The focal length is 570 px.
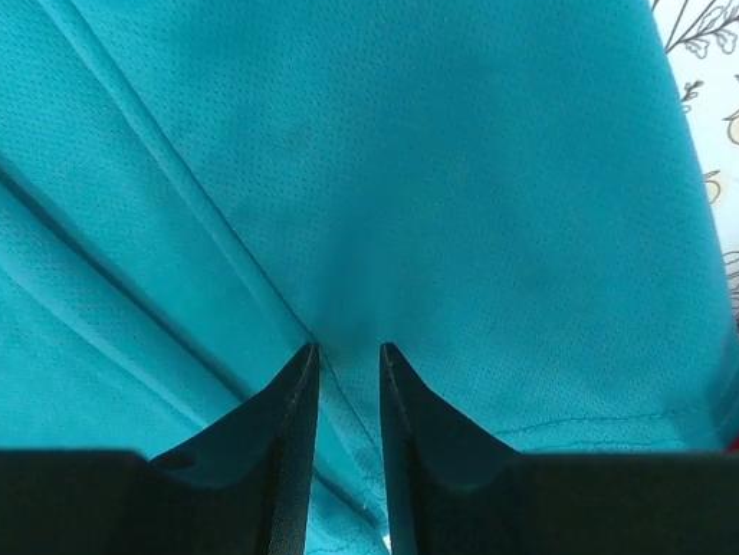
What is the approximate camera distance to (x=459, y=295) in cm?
15.0

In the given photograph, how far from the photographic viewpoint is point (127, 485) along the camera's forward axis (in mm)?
37

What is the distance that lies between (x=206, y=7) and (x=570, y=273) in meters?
0.106

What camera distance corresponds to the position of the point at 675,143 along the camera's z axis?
12.9cm

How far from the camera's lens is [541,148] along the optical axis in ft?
0.431

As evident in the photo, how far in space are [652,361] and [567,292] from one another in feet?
0.104

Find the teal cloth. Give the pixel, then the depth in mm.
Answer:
[467,147], 132 mm

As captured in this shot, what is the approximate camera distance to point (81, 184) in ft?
0.435

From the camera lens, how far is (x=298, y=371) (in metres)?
0.121

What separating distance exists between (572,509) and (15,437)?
0.614 ft

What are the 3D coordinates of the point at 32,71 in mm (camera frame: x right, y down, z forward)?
(-74, -45, 120)

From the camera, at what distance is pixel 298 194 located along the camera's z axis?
13.5 cm

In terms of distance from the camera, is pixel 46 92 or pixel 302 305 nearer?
pixel 46 92

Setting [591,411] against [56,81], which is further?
[591,411]

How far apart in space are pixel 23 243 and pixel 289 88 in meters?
0.077

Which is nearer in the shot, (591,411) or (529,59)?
(529,59)

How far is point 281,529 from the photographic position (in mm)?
84

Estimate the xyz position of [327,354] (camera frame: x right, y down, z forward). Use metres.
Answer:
(-0.012, 0.022, 0.159)
